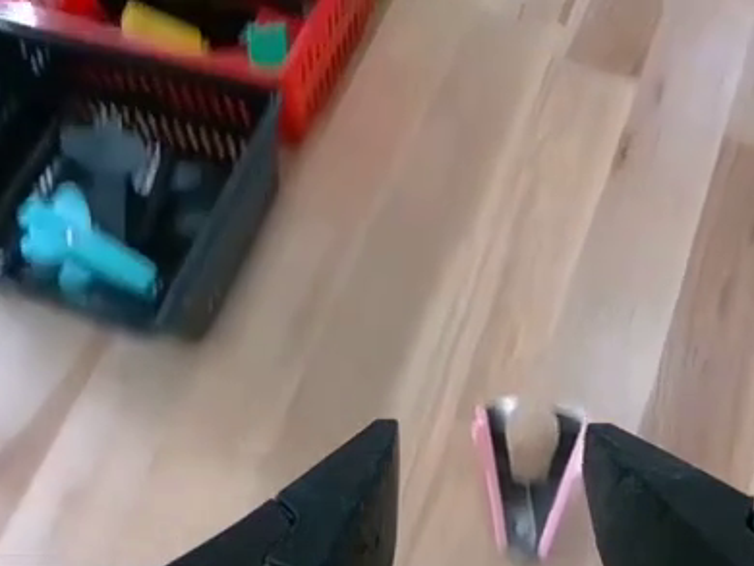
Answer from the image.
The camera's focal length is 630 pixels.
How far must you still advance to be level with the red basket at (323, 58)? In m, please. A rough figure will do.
About 0.21 m.
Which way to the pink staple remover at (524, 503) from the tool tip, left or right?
Right for the pink staple remover at (524, 503).
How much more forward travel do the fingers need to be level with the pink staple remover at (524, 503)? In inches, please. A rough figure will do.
Roughly 4 in ahead of the tips.
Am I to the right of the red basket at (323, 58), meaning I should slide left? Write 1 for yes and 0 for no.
1
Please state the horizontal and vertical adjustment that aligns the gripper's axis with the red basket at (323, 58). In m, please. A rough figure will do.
Move the gripper 0.06 m left and 0.09 m up.
